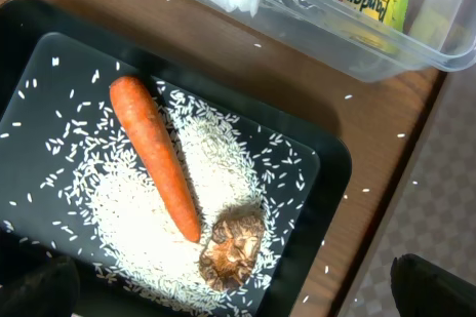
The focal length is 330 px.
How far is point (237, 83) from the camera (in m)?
0.276
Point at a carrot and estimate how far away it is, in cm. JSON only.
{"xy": [132, 103], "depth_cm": 23.9}
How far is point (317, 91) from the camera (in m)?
0.283
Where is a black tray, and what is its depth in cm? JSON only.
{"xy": [34, 33], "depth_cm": 25.2}
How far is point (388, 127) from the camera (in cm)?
28.9
